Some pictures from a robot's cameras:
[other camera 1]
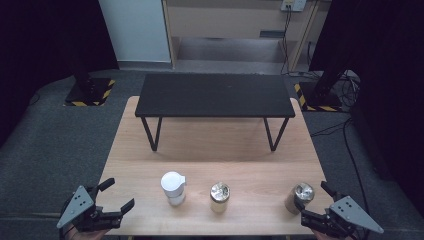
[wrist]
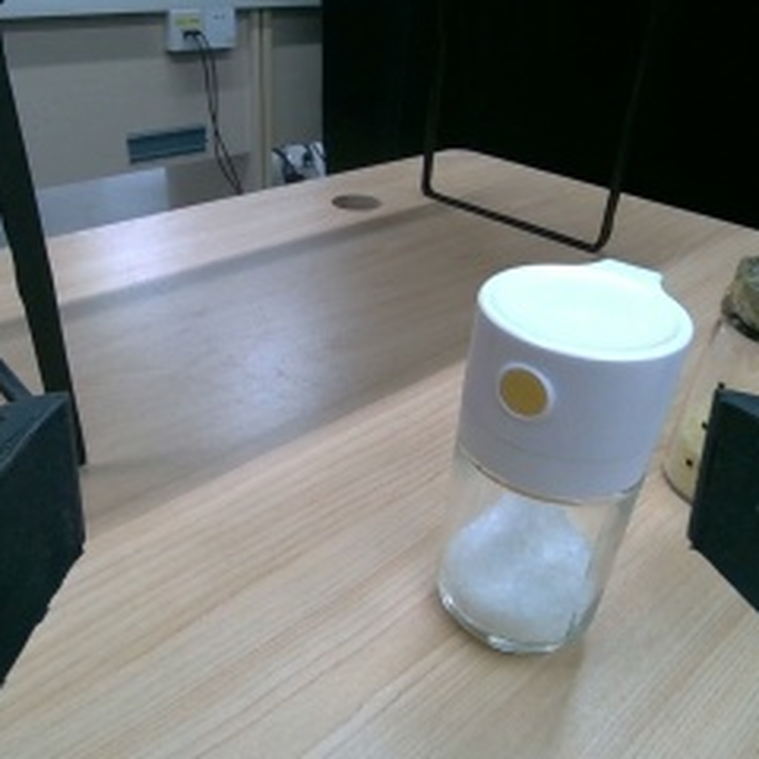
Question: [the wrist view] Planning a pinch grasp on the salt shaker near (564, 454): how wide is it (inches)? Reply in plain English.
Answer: roughly 2.7 inches

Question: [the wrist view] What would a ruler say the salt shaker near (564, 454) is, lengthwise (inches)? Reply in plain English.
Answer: Approximately 6.4 inches.

